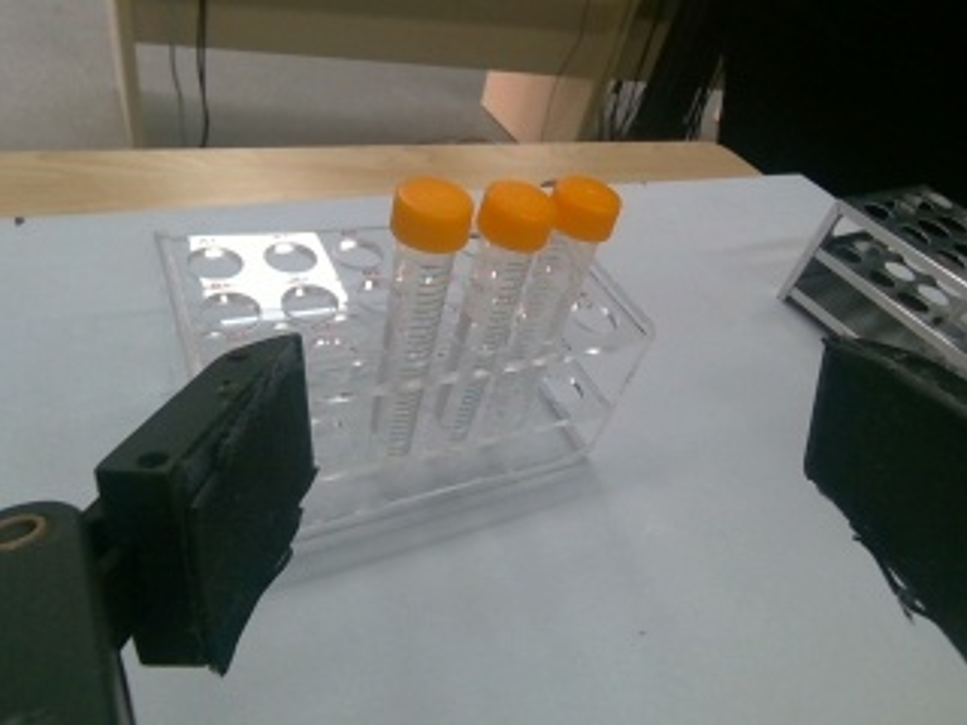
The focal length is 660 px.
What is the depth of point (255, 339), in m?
0.188
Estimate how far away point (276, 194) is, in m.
0.409
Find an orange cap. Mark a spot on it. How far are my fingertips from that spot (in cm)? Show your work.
Where the fingertips would meet: pixel (551, 400), depth: about 11.2 cm
Orange cap: pixel (433, 209), depth: about 16.5 cm
Ahead = object depth - fingertip depth = 16.5 - 11.2 = 5.3 cm
Right of the fingertips: about -2.5 cm
Down from the fingertips: about -4.5 cm
Distance = sqrt(ahead^2 + right^2 + down^2) = sqrt(5.3^2 + (-2.5)^2 + (-4.5)^2) = 7.4 cm
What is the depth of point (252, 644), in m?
0.194
